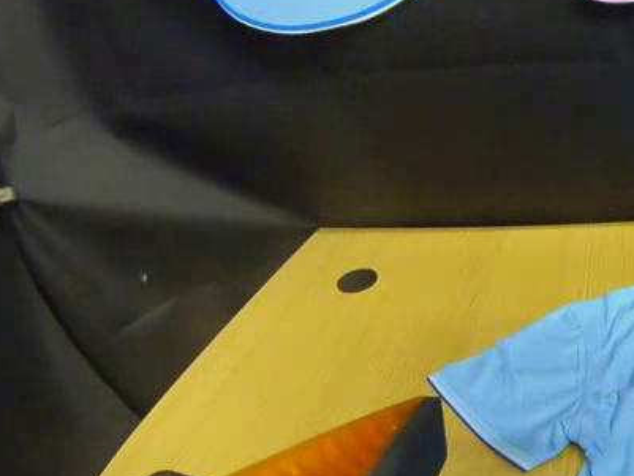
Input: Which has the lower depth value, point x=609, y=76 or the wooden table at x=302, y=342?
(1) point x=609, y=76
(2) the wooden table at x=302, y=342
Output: 1
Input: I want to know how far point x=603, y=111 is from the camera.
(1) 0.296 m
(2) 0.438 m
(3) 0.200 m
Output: 2
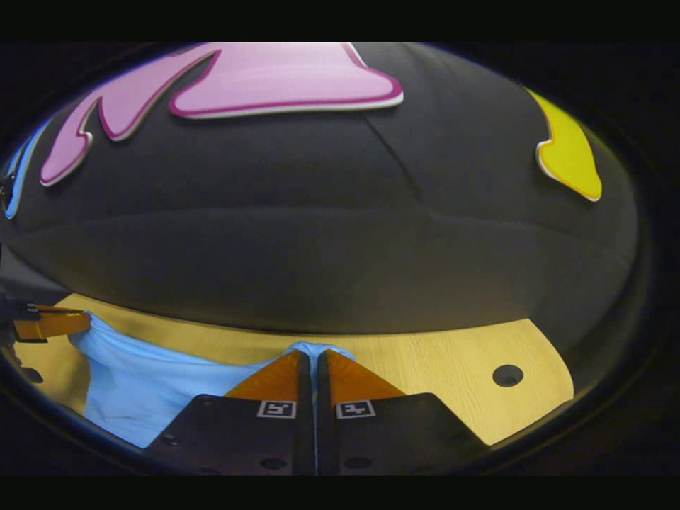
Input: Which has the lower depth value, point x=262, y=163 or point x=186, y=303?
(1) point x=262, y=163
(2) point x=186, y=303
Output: 1
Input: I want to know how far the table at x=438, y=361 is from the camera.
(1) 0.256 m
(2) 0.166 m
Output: 1
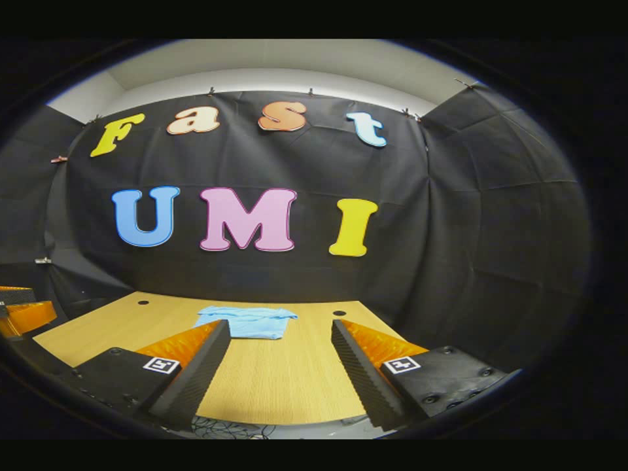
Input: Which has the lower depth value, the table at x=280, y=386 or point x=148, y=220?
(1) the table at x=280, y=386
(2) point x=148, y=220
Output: 1
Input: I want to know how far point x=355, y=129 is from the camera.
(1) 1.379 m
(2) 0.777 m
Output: 2
